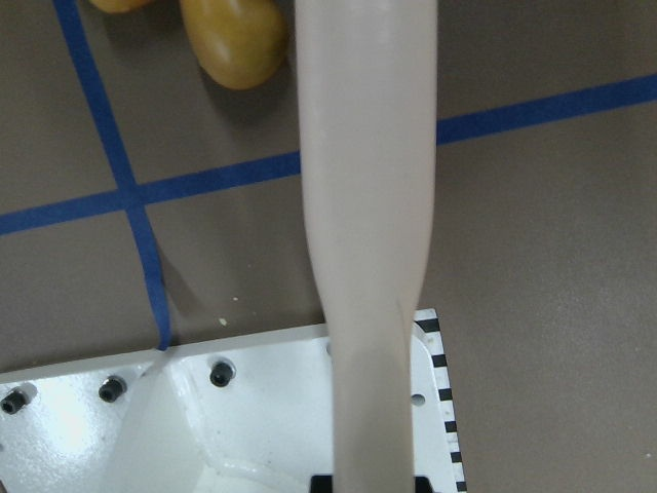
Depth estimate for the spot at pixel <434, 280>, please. 219 mm
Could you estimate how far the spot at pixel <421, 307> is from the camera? 224 mm
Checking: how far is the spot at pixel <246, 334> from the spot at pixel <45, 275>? 108 mm
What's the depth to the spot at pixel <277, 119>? 204 mm
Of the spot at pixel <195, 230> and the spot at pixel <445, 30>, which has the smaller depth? The spot at pixel <445, 30>
